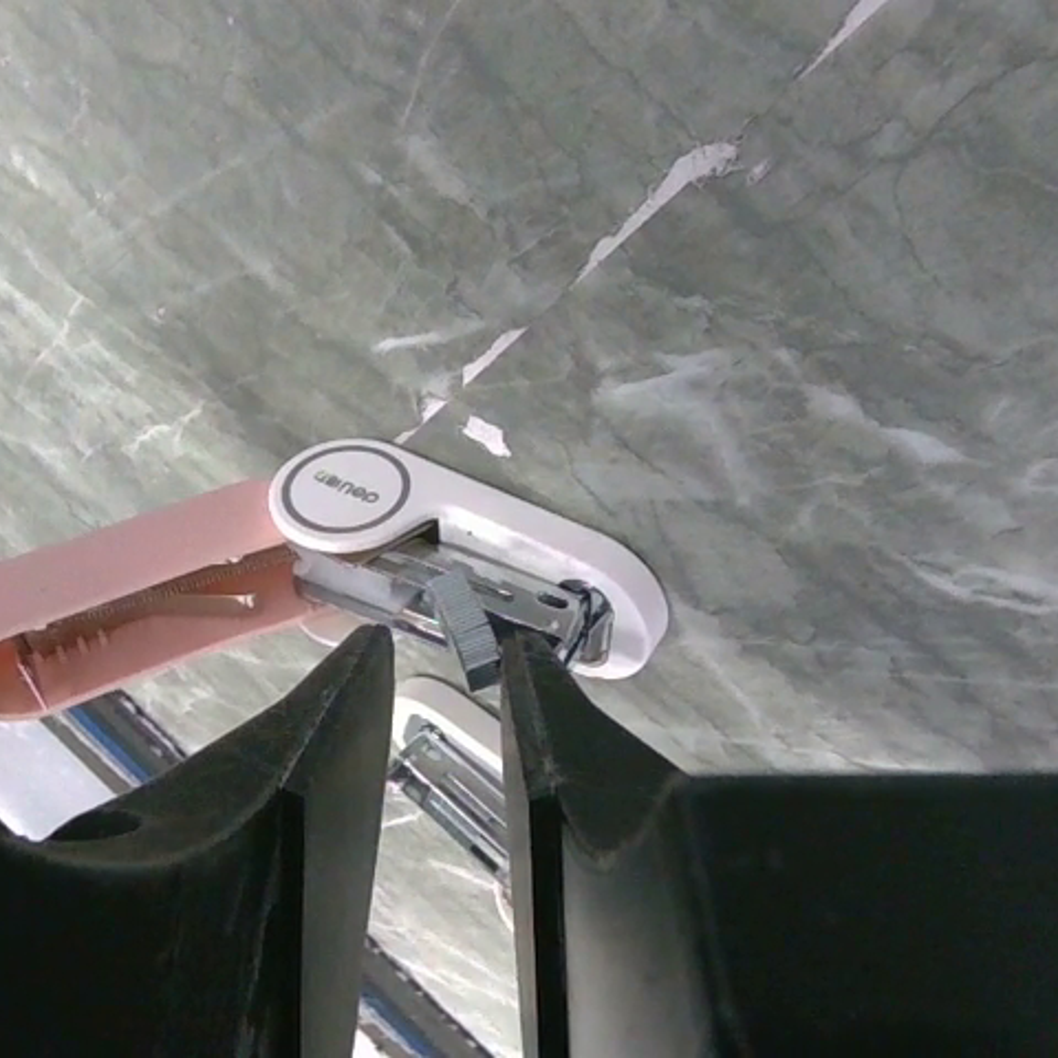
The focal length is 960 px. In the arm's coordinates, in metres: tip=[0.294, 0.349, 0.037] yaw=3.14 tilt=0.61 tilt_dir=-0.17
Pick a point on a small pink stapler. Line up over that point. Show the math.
Small pink stapler: at (373, 534)
Where the gripper would land: (455, 636)
Error right in the picture ≈ -0.020 m
Error up in the picture ≈ 0.008 m
Picture right, in the arm's axes = (cos(yaw), sin(yaw)) = (cos(3.14), sin(3.14)) = (-1.000, 0.002)
Picture up, in the arm's axes = (-sin(yaw), cos(yaw)) = (-0.002, -1.000)
Move = error right · picture right + error up · picture up = -0.020 · (-1.000, 0.002) + 0.008 · (-0.002, -1.000) = (0.020, -0.008) m
Target = tip + move = (0.294, 0.349) + (0.020, -0.008) = (0.314, 0.341) m
Distance to move = √(0.020² + (-0.008)²) = 0.022 m
Lined up to begin with (within 0.02 m)? 0.022 ≥ 0.02, so no
